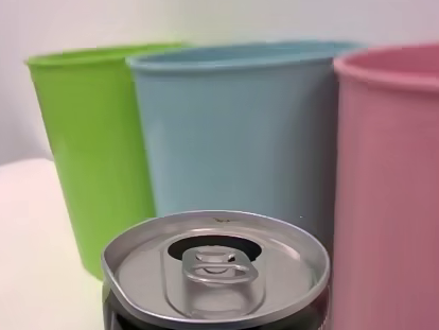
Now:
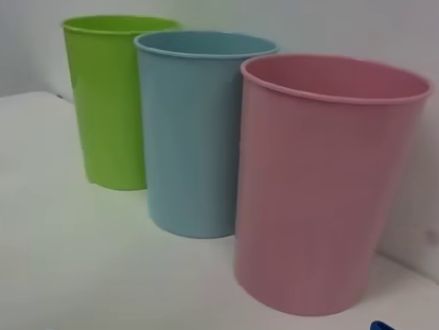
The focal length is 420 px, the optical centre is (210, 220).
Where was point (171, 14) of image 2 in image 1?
[178, 36]
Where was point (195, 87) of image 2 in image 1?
[238, 120]
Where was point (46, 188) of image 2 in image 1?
[24, 291]
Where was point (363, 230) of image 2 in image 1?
out of view
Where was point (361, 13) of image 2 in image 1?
out of view
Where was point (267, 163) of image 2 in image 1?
[428, 259]
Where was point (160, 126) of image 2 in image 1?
[181, 193]
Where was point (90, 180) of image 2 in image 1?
[87, 273]
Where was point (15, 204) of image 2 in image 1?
out of view
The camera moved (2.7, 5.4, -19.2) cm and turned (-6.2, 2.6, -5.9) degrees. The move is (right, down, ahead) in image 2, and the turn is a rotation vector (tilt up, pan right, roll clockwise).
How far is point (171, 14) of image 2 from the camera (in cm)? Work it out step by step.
In image 1: (178, 36)
Lens distortion: small
Corrected for the turn = (178, 36) rotated by (6.2, -2.6, 5.9) degrees = (179, -25)
Parallax in y = -25 - 14 = -39 px
Pixels from centre = -25 - 220 = -245 px
Depth = (focal length * move down - pixels from centre * move ahead) / parallax = (420 * 5.4 - (-245) * (-19.2)) / (-39) = (2268 - 4704) / (-39) = -2436 / (-39) = 62.5 cm
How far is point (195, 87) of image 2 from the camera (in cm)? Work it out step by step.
In image 1: (238, 120)
Lens distortion: small
Corrected for the turn = (238, 120) rotated by (6.2, -2.6, 5.9) degrees = (232, 73)
Parallax in x = 232 - 195 = 37 px
Pixels from centre = 232 - 210 = 22 px
Depth = (focal length * move right - pixels from centre * move ahead) / parallax = (420 * 2.7 - 22 * (-19.2)) / 37 = (1134 - (-422.4)) / 37 = 1556.4 / 37 = 42.1 cm
